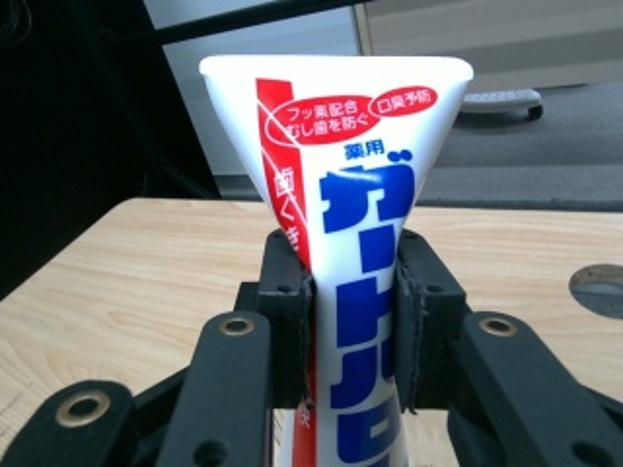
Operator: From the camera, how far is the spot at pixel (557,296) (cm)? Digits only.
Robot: 28.1
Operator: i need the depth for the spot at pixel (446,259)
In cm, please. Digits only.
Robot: 33.4
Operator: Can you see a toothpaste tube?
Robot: Yes.
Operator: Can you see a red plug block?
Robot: No.
